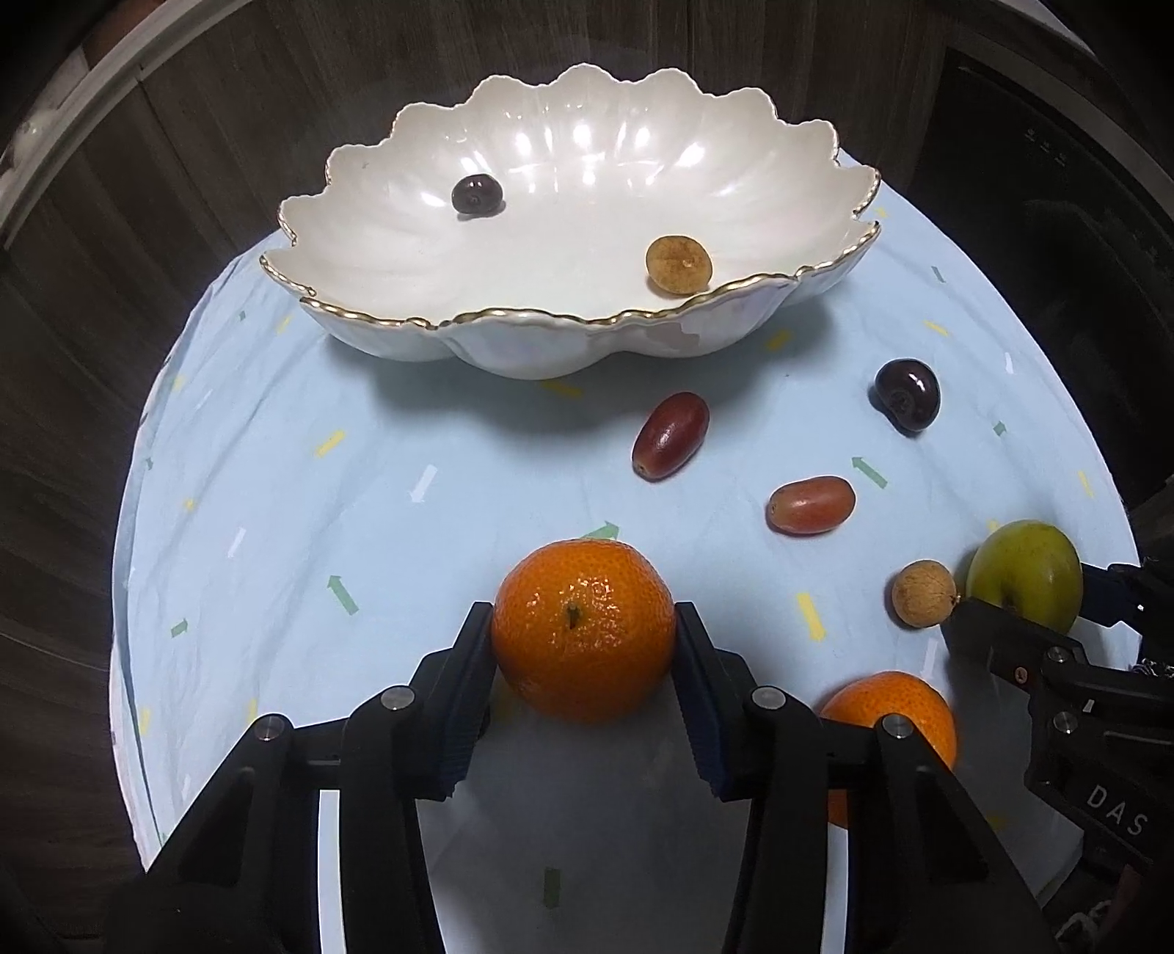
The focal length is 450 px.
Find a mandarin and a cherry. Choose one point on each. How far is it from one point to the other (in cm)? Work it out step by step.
Mandarin: pixel (584, 628), depth ≈ 9.4 cm
Cherry: pixel (475, 195), depth ≈ 20.9 cm
Offset across the image ≈ 20.9 cm
Depth offset = 20.9 − 9.4 = 11.5 cm
Distance = √(offset across the image² + depth offset²) = √(20.9² + 11.5²) = 23.9 cm
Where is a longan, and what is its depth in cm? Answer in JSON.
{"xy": [677, 265], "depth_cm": 16.2}
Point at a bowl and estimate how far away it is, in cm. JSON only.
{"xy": [382, 338], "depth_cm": 12.1}
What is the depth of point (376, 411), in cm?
17.3
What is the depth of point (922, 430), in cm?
14.5
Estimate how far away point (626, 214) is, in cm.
21.3
